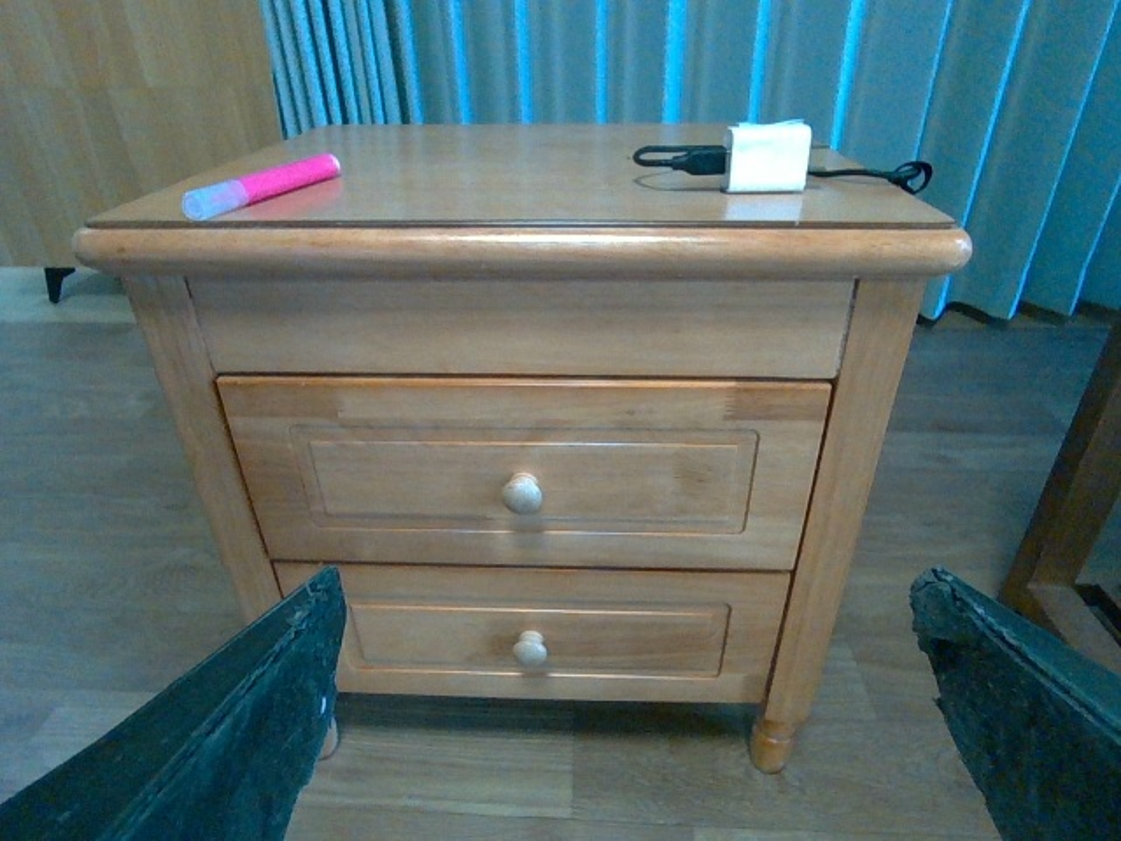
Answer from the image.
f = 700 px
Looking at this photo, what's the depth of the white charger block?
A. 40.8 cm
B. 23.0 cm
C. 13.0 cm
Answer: A. 40.8 cm
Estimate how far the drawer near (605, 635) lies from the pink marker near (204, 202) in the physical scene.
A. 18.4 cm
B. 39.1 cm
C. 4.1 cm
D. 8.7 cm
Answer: B. 39.1 cm
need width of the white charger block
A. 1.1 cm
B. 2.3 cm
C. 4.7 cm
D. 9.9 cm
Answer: C. 4.7 cm
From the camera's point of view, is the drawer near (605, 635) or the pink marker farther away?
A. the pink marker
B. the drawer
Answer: B. the drawer
